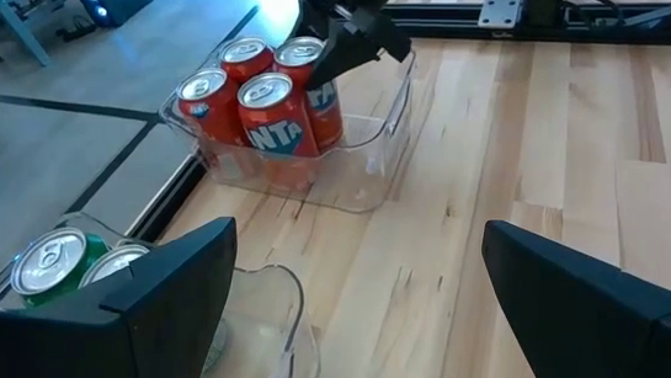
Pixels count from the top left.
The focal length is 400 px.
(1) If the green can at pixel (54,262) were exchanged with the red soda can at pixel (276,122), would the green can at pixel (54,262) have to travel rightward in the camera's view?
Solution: yes
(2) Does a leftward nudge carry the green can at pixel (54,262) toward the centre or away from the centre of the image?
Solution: away from the centre
